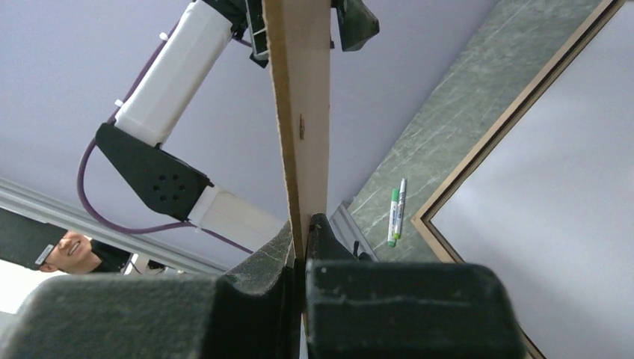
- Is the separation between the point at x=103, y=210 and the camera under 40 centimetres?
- No
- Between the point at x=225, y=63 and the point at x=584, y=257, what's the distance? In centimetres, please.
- Around 62.6 centimetres.
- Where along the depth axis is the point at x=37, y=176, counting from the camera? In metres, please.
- I'd estimate 0.637 metres.
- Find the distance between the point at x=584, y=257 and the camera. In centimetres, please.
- Around 33.5 centimetres.
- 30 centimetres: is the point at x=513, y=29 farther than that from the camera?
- Yes
